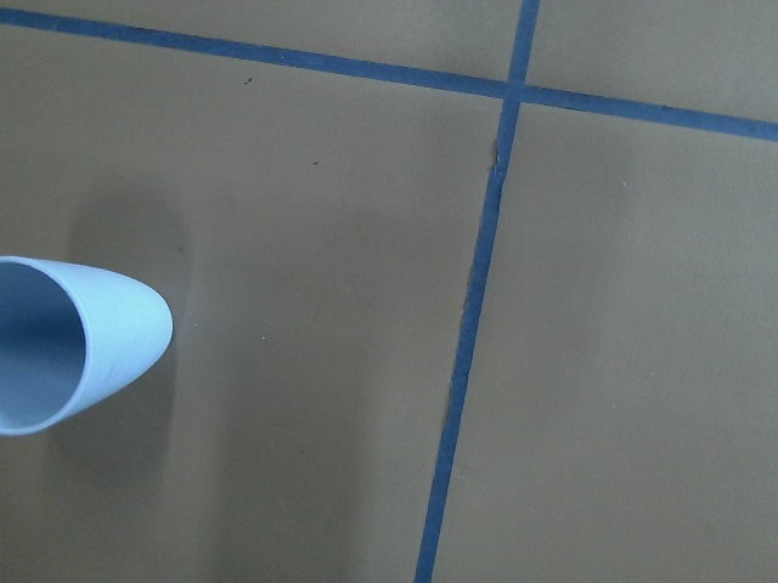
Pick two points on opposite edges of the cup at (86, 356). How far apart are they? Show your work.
Real size: about 6.9 cm
Edge pixels: (86, 266), (86, 407)
Apparent size = 407 - 266 = 141 px
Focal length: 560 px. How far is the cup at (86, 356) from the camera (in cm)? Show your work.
Distance from the camera = focal length * real size / apparent size = 560 * 6.9 / 141 = 27.4 cm
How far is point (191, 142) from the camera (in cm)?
34.1
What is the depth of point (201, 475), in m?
0.346
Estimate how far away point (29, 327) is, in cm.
31.4
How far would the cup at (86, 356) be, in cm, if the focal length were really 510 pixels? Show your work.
Distance from the camera = focal length * real size / apparent size = 510 * 6.9 / 141 = 25.0 cm
